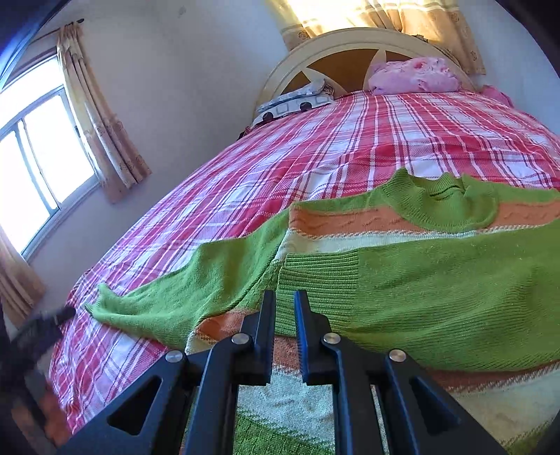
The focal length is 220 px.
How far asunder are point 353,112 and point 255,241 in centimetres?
70.6

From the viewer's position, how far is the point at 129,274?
13.57 inches

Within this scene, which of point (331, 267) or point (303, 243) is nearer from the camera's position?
point (331, 267)

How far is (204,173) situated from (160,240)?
421 mm

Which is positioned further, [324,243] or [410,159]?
[410,159]

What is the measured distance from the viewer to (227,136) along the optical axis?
196.6 centimetres

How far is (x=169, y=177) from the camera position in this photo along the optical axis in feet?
5.066

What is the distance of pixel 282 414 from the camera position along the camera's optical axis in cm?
9.1

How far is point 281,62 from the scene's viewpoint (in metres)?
1.265

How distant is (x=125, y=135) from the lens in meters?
1.120

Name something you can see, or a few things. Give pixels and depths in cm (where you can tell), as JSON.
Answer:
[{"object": "red plaid bed", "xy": [315, 147], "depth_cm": 45.8}, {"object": "patterned pillow", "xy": [298, 102], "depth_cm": 120.2}, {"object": "ribbed cuff", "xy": [319, 280], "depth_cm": 16.2}, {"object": "small green knit sweater", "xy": [438, 280], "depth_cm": 11.5}, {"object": "pink pillow", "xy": [413, 77]}, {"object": "cream arched headboard", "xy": [350, 42]}]

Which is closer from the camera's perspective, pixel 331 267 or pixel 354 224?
pixel 331 267

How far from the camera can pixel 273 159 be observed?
483 millimetres

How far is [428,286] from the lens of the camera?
0.116 m

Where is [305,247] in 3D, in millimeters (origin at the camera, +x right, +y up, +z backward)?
(21, -6, -198)

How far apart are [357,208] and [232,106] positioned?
2040mm

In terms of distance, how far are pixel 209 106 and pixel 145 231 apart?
191.1cm

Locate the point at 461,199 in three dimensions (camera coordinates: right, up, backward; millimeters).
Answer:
(172, 40, -150)
